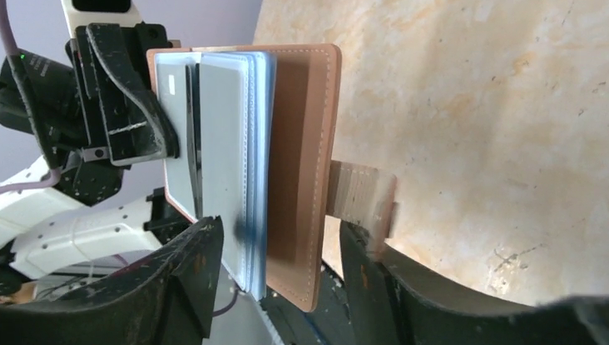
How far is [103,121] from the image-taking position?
0.810 ft

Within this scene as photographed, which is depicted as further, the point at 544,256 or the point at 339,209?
the point at 544,256

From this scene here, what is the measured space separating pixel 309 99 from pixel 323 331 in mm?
298

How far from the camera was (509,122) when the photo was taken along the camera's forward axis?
9.01 inches

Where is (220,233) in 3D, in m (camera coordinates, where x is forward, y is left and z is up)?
(0.141, 0.033, -0.024)

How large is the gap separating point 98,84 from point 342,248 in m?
0.20

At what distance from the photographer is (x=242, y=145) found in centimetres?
13.9

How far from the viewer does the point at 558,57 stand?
0.689 feet

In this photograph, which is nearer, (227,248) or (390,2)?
(227,248)

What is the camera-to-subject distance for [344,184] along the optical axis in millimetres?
130

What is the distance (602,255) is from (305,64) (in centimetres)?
17.1

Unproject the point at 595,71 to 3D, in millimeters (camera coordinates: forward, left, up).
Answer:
(193, -152, 53)

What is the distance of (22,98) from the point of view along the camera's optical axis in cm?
28.6

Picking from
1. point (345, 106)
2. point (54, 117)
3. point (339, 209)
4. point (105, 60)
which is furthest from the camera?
point (345, 106)

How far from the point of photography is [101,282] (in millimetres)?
79

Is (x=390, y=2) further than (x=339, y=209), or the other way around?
(x=390, y=2)

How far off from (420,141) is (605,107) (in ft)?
0.40

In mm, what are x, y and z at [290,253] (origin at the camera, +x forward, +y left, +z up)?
(147, 6, -33)

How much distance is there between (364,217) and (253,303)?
434 mm

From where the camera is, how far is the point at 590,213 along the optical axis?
0.608ft

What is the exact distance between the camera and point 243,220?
0.490 ft

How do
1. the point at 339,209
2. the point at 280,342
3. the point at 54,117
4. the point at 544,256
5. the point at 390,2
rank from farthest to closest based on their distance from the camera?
1. the point at 280,342
2. the point at 390,2
3. the point at 54,117
4. the point at 544,256
5. the point at 339,209

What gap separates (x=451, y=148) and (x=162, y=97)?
7.89 inches
